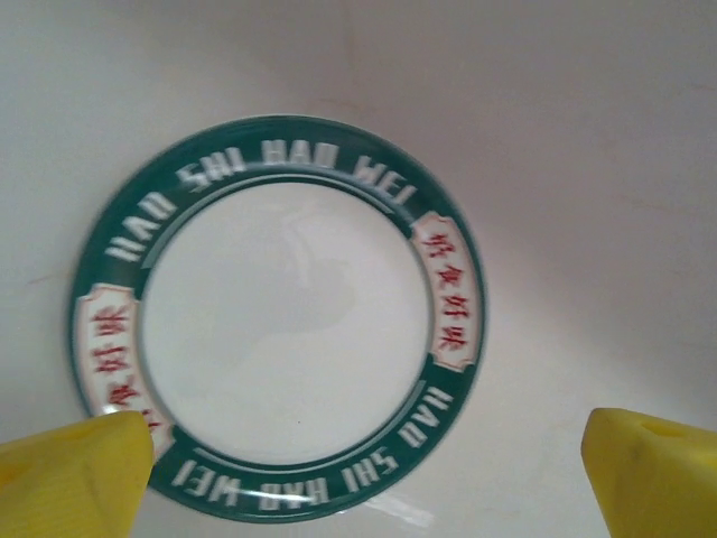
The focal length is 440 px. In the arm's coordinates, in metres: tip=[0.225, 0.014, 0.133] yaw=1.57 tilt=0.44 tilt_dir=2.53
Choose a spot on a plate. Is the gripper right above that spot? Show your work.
Plate: pixel (277, 299)
Going straight down, the gripper lands at: (301, 325)
Offset right in the picture ≈ -0.011 m
Offset up in the picture ≈ 0.012 m
Picture right, in the arm's axes = (cos(yaw), sin(yaw)) = (cos(1.57), sin(1.57)) = (0.001, 1.000)
Picture up, in the arm's axes = (-sin(yaw), cos(yaw)) = (-1.000, 0.001)
Move = offset right × picture right + offset up × picture up = -0.011 × (0.001, 1.000) + 0.012 × (-1.000, 0.001) = (-0.012, -0.011) m
Target = tip + move = (0.225, 0.014) + (-0.012, -0.011) = (0.213, 0.003) m
Length of the move = √((-0.012)² + (-0.011)²) = 0.016 m
Lined up (within 0.02 m)? 0.016 < 0.02, so yes
